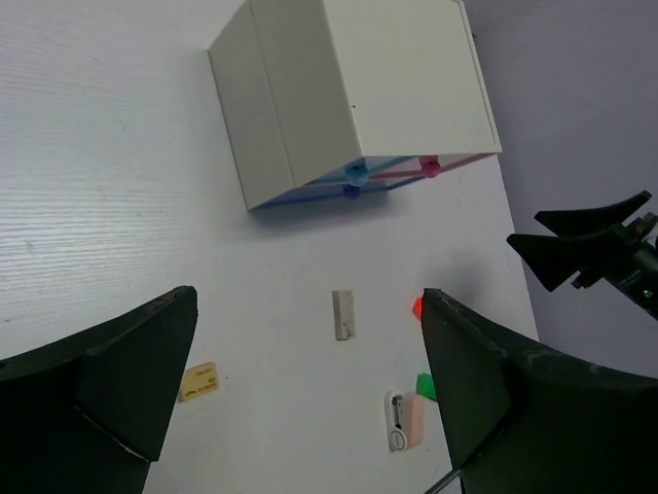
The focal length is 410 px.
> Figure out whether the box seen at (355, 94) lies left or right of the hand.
right
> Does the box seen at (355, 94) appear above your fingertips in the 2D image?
yes
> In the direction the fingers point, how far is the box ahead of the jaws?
19.1 cm
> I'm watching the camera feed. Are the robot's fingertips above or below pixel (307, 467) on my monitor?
above
